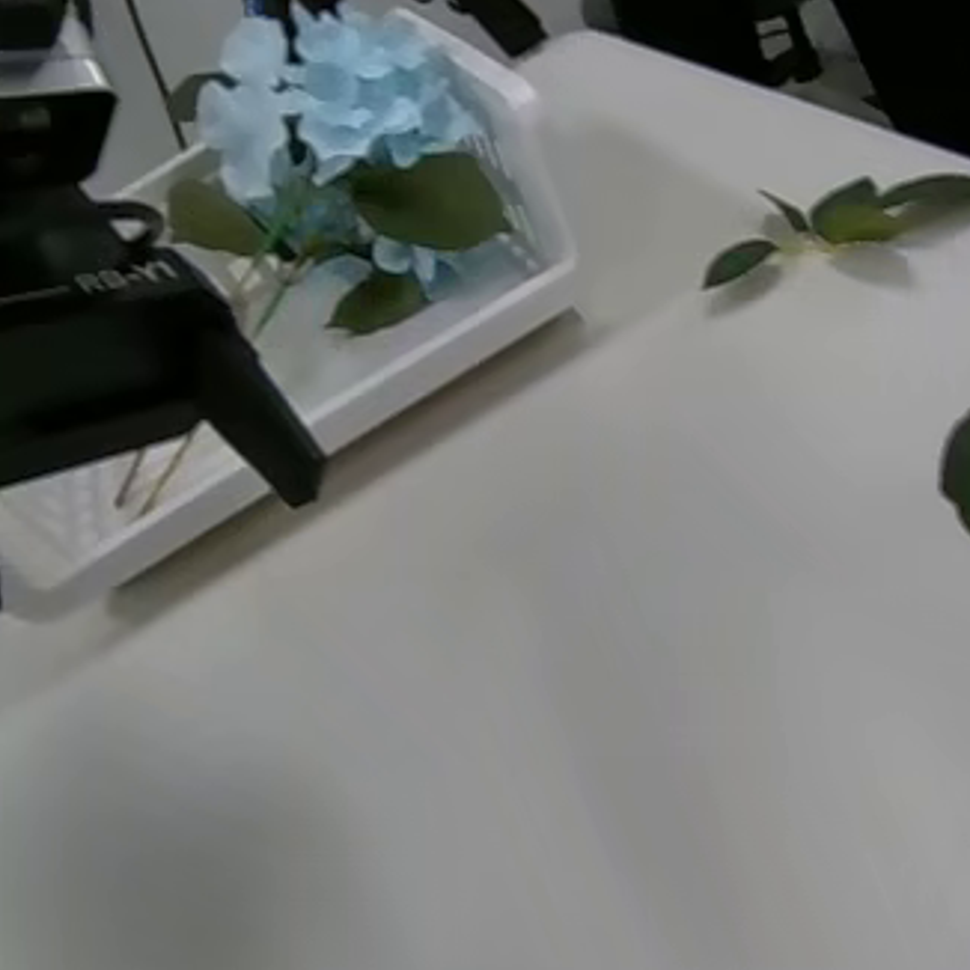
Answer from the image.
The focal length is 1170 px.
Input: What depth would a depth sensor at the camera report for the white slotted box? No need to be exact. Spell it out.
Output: six hundred forty-nine millimetres
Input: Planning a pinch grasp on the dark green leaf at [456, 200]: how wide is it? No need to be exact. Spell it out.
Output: forty-eight millimetres
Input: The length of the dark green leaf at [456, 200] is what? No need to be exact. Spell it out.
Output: seventy-four millimetres
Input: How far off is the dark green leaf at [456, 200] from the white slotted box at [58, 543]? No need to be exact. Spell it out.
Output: two hundred ninety-two millimetres
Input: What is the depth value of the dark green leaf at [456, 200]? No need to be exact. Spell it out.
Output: six hundred thirty-nine millimetres
